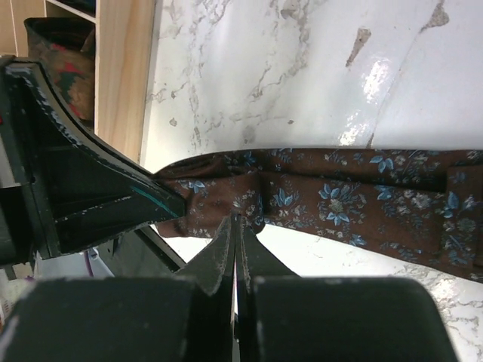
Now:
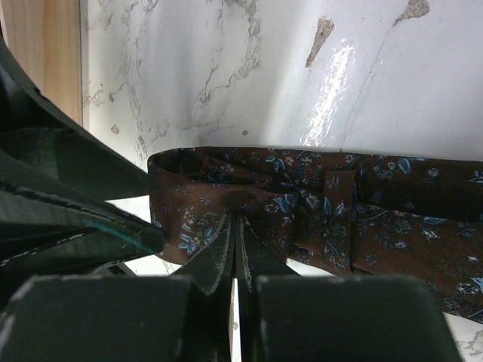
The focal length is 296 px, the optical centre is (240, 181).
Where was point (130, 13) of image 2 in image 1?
[198, 25]
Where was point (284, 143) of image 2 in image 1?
[323, 132]
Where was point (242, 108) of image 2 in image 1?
[289, 102]
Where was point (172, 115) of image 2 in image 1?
[227, 108]
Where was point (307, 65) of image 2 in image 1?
[347, 65]
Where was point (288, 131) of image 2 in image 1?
[328, 120]
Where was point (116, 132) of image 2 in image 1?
[174, 124]
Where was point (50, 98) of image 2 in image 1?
[121, 95]
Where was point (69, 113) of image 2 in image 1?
[134, 109]
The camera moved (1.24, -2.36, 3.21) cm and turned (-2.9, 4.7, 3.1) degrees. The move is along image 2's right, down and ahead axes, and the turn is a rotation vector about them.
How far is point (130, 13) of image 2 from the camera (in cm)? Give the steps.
Same point in image 1: (198, 25)
Lens distortion: small
Without the rotation = (198, 25) rotated by (2.9, -4.7, -3.1) degrees = (162, 6)
Parallax in x = 162 − 130 = 32 px
Pixels from centre = 162 − 240 = -78 px
Depth = (focal length × move right − pixels from centre × move ahead) ÷ parallax = (296 × 1.24 − (-78) × 3.21) ÷ 32 = (367.04 − (-250.38)) ÷ 32 = 617.42 ÷ 32 = 19.3 cm
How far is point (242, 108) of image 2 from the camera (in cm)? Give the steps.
Same point in image 1: (289, 102)
Lens distortion: small
Without the rotation = (289, 102) rotated by (2.9, -4.7, -3.1) degrees = (260, 85)
Parallax in y = 85 − 108 = -23 px
Pixels from centre = 85 − 181 = -96 px
Depth = (focal length × move down − pixels from centre × move ahead) ÷ parallax = (296 × (-2.36) − (-96) × 3.21) ÷ (-23) = (-698.56 − (-308.16)) ÷ (-23) = -390.4 ÷ (-23) = 17.0 cm
